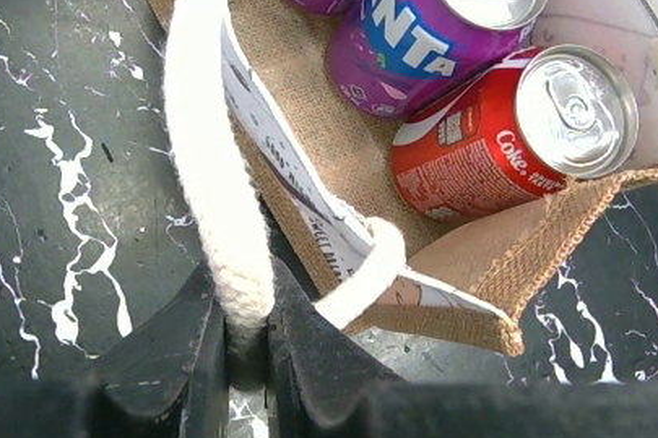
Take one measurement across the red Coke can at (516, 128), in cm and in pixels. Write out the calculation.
Real span ≈ 11.6 cm
Edge pixels: (392, 171), (629, 90)
Span in the image = √((629 - 392)² + (171 - 90)²) = 250 px
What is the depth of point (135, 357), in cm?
8.7
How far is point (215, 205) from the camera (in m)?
0.101
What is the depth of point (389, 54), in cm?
28.1
